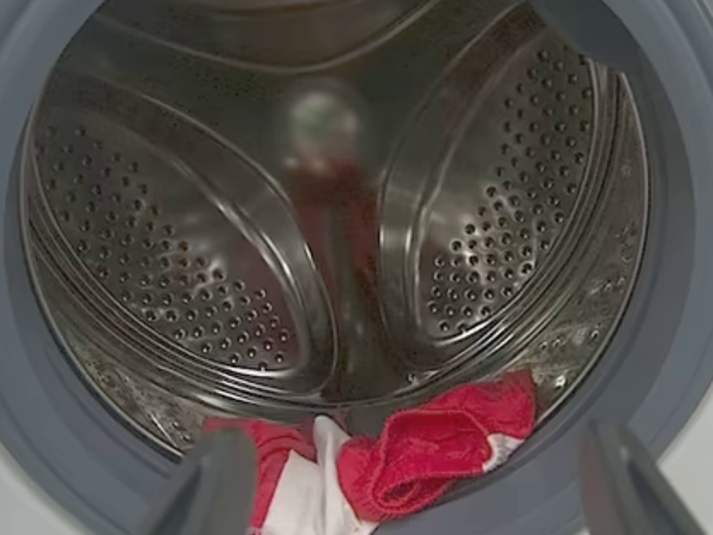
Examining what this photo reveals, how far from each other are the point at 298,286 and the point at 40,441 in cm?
40.2

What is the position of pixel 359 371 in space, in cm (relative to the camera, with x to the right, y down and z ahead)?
(0.4, 9.9, 76.8)

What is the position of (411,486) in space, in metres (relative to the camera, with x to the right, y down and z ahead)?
(0.030, 0.121, 0.445)

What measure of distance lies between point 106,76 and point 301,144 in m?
0.160

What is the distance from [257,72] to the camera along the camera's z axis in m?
0.692

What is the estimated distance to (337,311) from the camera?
754 mm

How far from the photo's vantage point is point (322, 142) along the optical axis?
0.713m

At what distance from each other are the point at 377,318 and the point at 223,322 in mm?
140

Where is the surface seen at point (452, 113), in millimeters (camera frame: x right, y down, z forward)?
(78, -121, 685)

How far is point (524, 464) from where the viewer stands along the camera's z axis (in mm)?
438

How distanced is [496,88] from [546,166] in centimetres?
7.8

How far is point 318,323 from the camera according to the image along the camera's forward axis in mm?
762

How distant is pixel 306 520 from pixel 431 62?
393 millimetres

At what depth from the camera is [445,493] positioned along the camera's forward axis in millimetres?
447

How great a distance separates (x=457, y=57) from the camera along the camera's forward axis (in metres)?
0.663

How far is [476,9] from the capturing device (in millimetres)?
644

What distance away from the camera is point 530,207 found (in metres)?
0.710
